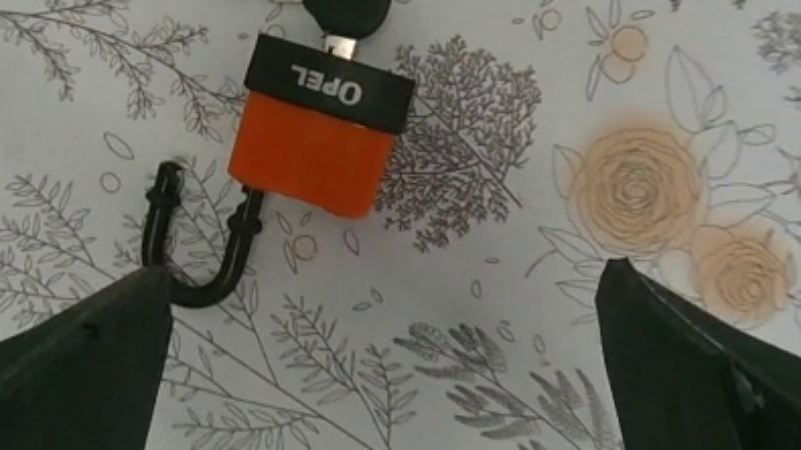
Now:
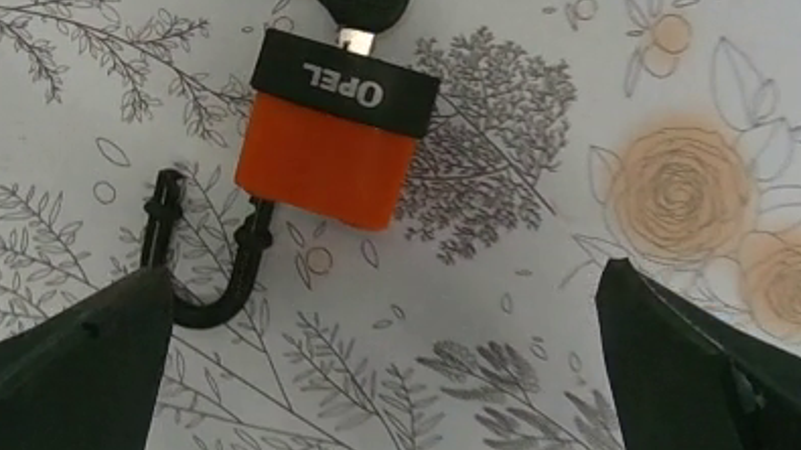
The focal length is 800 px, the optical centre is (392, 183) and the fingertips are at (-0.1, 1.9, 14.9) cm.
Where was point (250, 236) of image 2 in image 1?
[242, 223]
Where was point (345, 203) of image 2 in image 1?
[329, 194]
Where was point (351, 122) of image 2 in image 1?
[334, 119]
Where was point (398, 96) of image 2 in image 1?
[376, 95]
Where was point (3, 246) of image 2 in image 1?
[16, 230]
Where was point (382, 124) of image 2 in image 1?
[362, 121]
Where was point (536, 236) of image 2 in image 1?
[504, 227]
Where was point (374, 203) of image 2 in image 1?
[355, 194]
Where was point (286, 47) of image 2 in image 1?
[277, 51]
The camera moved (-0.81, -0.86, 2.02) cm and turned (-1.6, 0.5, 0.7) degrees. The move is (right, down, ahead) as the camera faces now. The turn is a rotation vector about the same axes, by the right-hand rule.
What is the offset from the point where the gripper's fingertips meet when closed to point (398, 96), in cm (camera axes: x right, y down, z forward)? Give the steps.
Match in image 1: (376, 95)
Lens distortion: small
Without the rotation = (376, 95) rotated by (1.6, -0.5, -0.7) degrees = (368, 73)
Parallax in x = 368 - 398 = -30 px
Pixels from centre = 368 - 392 = -24 px
Depth = (focal length · move right - pixels from centre · move ahead) / parallax = (800 · (-0.81) - (-24) · 2.02) / (-30) = (-648 - (-48.48)) / (-30) = -599.52 / (-30) = 20.0 cm
Right of the camera = (x - centre x) · depth / focal length = (398 - 392) · 20.0 / 800 = 0.1 cm
Down from the camera = (y - centre y) · depth / focal length = (96 - 183) · 20.0 / 800 = -2.2 cm
Offset = (right, down, depth) - fingertips = (0.1, -2.2, 20.0) - (-0.1, 1.9, 14.9) = (0.2, -4.1, 5.1) cm
Would closing now pinch that exact spot? no
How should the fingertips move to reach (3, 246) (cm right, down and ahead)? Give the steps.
Match in image 1: (16, 230)
Lens distortion: small
Without the rotation = (16, 230) rotated by (1.6, -0.5, -0.7) degrees = (8, 212)
Parallax in y = 212 - 246 = -34 px
Pixels from centre = 212 - 183 = 29 px
Depth = (focal length · move down - pixels from centre · move ahead) / parallax = (800 · (-0.86) - 29 · 2.02) / (-34) = (-688 - 58.58) / (-34) = -746.58 / (-34) = 22.0 cm
Right of the camera = (x - centre x) · depth / focal length = (3 - 392) · 22.0 / 800 = -10.7 cm
Down from the camera = (y - centre y) · depth / focal length = (246 - 183) · 22.0 / 800 = 1.7 cm
Offset = (right, down, depth) - fingertips = (-10.7, 1.7, 22.0) - (-0.1, 1.9, 14.9) = (-10.6, -0.2, 7.1) cm
Would closing now pinch that exact spot? no
